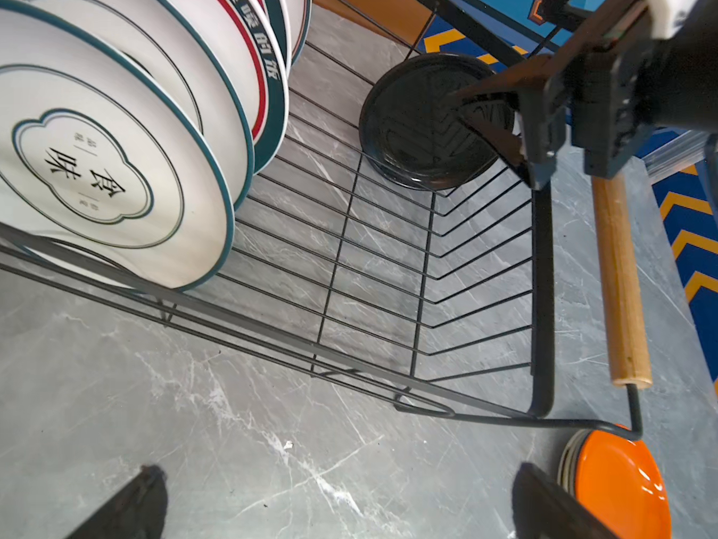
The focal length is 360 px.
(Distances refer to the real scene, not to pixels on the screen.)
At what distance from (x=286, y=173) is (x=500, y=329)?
30.1 cm

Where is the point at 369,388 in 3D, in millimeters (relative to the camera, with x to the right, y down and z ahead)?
(9, 106, 340)

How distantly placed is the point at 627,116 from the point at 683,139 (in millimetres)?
776

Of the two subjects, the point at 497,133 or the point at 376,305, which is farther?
the point at 376,305

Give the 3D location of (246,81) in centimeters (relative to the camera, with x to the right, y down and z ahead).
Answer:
(-6.8, -10.4, 21.4)

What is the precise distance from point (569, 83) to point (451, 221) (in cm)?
28.3

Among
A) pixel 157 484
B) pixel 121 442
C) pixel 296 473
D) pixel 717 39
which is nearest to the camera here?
pixel 157 484

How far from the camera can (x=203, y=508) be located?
0.25 metres

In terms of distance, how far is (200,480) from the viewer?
25.7cm

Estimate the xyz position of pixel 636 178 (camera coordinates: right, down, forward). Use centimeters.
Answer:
(53.4, -16.3, 72.8)

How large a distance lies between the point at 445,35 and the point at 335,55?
197 mm

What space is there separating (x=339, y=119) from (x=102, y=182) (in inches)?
11.37

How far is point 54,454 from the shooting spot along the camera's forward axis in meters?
0.23

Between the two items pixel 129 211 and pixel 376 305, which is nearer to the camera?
pixel 129 211

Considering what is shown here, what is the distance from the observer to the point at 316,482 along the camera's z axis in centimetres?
29.3

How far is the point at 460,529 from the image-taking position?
33.5cm

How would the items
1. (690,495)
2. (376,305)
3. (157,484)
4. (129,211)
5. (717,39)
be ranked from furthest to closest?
1. (690,495)
2. (376,305)
3. (129,211)
4. (717,39)
5. (157,484)

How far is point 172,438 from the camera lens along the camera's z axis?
0.846 ft

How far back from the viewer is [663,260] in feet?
2.20

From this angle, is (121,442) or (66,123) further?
(121,442)

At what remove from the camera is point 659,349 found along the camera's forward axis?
0.57 meters

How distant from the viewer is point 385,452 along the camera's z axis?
1.072 ft

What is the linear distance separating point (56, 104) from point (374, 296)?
281 millimetres
